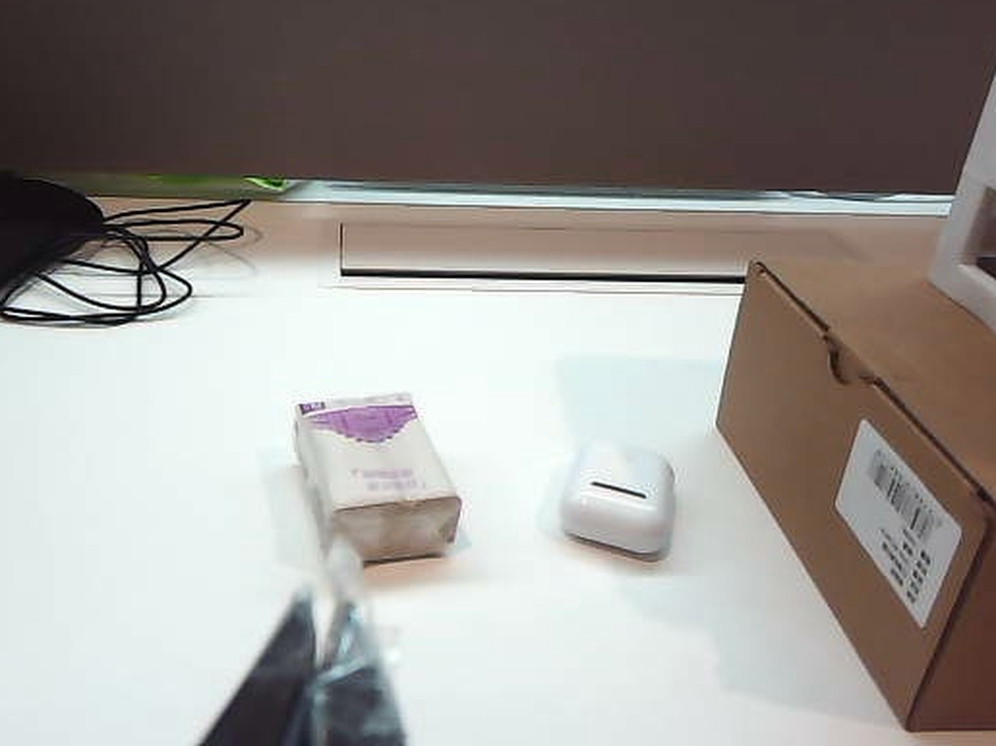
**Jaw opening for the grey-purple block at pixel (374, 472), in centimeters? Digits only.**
5.3

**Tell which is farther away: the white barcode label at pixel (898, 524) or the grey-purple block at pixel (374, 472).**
grey-purple block

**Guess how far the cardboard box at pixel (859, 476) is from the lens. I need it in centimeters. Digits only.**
31.9

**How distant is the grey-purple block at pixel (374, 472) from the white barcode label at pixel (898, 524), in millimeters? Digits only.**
186

